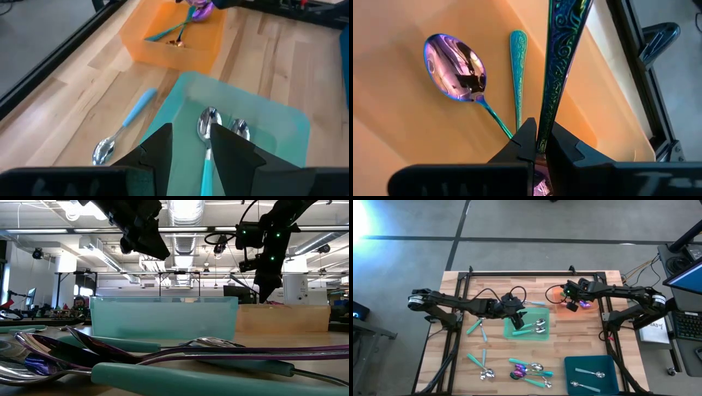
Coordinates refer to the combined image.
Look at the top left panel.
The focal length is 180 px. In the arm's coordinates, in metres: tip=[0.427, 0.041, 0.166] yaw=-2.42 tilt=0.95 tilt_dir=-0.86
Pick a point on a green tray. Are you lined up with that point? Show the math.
Green tray: pixel (283, 122)
Where the gripper would land if lowered straight down: (182, 181)
Offset right in the image ≈ 0.149 m
Offset up in the image ≈ 0.070 m
Image right, in the arm's axes = (cos(yaw), sin(yaw)) = (cos(-2.42), sin(-2.42)) = (-0.751, -0.661)
Image up, in the arm's axes = (-sin(yaw), cos(yaw)) = (0.661, -0.751)
Move = offset right × image right + offset up × image up = 0.149 × (-0.751, -0.661) + 0.070 × (0.661, -0.751) = (-0.066, -0.151) m
Goal = tip + move = (0.427, 0.041) + (-0.066, -0.151) = (0.361, -0.110) m
Length of the move = √((-0.066)² + (-0.151)²) = 0.165 m
Lined up (within 0.02 m)? 0.165 ≥ 0.02, so no
